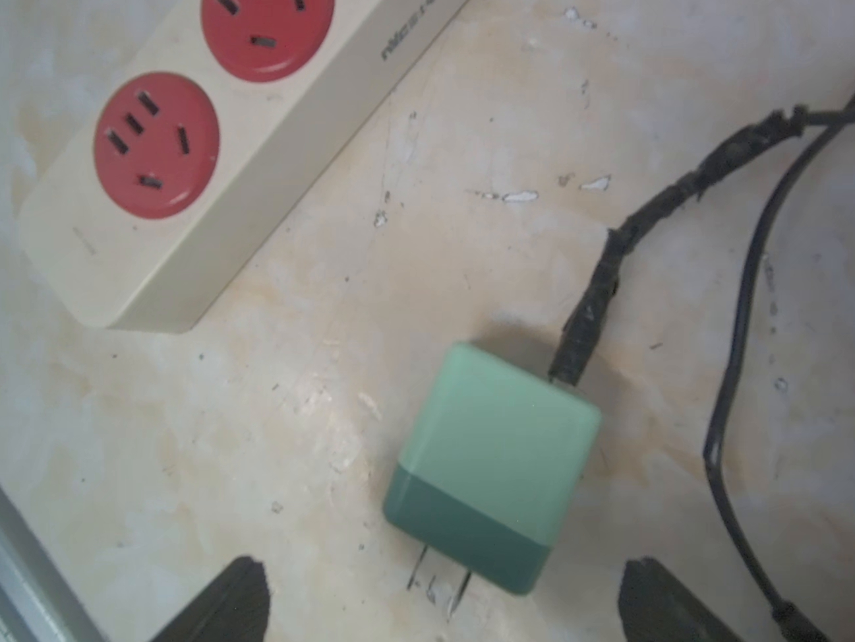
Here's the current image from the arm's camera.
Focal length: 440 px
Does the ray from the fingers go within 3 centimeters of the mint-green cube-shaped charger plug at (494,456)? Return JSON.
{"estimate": true}

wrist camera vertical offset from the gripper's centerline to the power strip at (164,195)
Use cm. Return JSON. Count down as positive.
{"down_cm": -6.1}

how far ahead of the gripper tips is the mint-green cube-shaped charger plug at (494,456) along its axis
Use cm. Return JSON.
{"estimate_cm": 1.5}

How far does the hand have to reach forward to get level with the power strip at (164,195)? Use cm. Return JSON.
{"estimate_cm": 5.4}

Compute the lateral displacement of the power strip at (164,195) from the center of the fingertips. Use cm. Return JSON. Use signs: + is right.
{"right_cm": -7.6}

